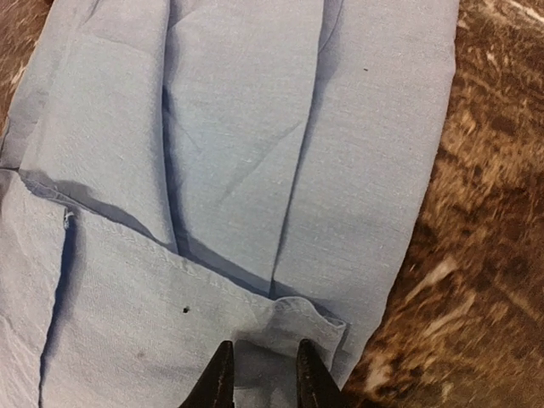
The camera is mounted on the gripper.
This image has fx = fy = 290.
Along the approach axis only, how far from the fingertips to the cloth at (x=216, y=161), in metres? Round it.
0.04 m ahead.
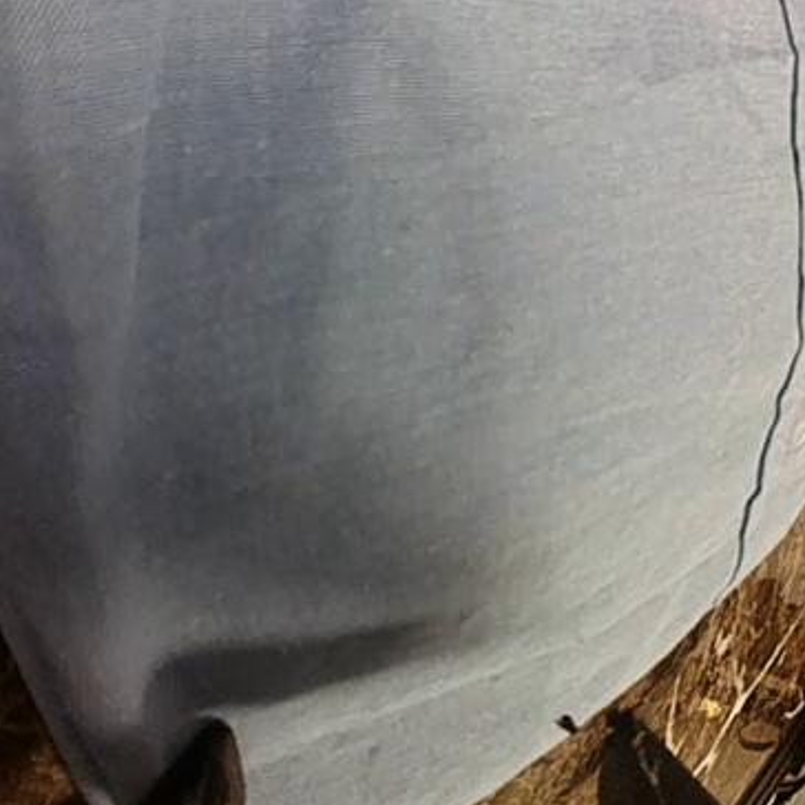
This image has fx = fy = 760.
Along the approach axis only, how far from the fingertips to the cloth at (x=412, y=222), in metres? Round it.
0.03 m ahead.
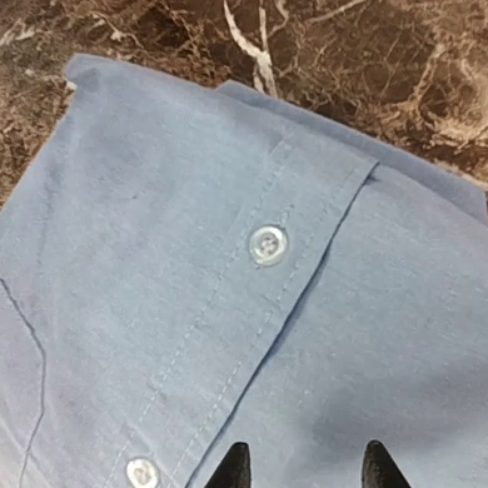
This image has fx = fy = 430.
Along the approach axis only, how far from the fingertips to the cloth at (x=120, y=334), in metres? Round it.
0.05 m ahead.
